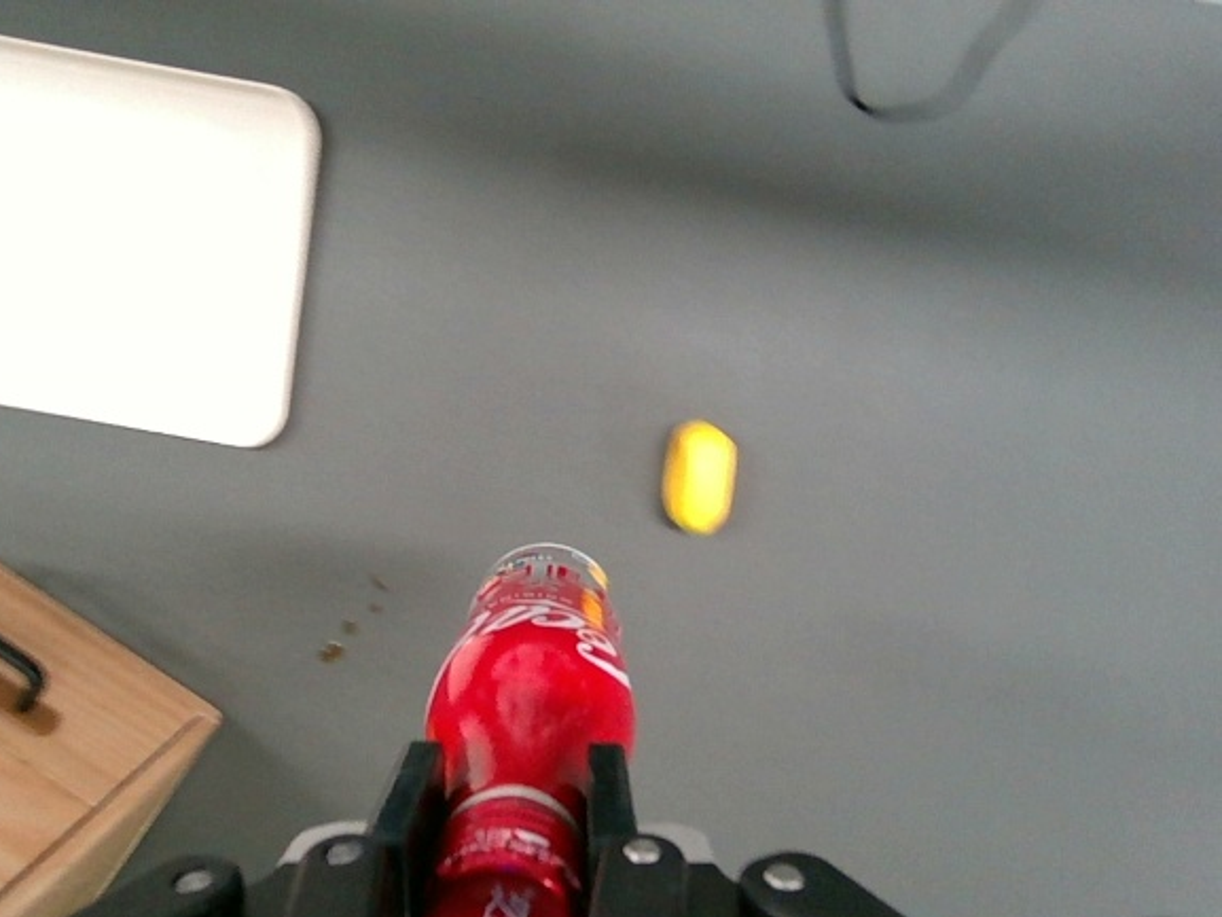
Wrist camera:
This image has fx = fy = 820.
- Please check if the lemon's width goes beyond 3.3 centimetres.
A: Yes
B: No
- A
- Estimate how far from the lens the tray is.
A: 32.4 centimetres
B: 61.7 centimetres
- B
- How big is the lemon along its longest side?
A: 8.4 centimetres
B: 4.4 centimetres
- A
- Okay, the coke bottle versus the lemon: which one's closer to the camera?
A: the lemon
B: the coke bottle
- B
